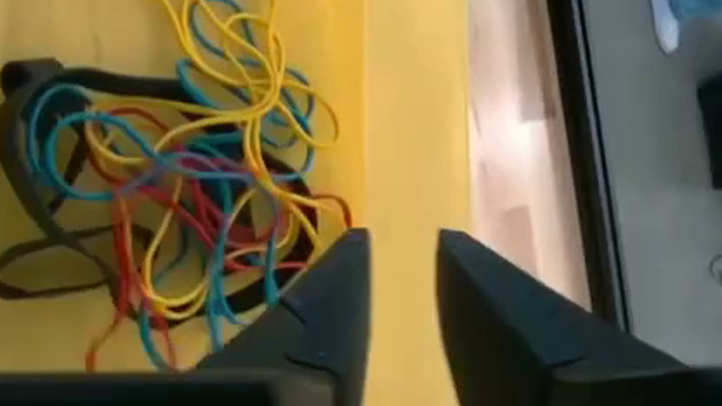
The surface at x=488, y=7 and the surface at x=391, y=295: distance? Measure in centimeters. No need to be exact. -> About 20 cm apart.
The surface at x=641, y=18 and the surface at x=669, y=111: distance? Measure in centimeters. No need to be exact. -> About 39 cm apart.
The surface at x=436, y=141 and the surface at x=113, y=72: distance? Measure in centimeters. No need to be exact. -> About 18 cm apart.
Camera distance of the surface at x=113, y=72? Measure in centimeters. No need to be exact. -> That's 23 cm.
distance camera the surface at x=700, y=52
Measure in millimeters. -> Depth: 2414 mm.
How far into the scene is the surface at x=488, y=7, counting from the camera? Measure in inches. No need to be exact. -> About 14 in from the camera.
